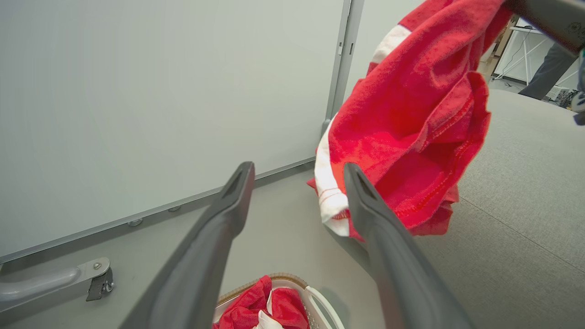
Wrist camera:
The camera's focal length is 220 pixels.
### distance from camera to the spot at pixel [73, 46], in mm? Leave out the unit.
367

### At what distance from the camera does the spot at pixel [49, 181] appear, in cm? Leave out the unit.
44

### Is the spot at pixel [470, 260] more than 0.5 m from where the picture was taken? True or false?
false

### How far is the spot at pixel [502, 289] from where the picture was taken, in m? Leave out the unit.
0.33

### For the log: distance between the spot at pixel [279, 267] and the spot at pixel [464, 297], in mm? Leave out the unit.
399

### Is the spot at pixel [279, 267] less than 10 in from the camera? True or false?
false

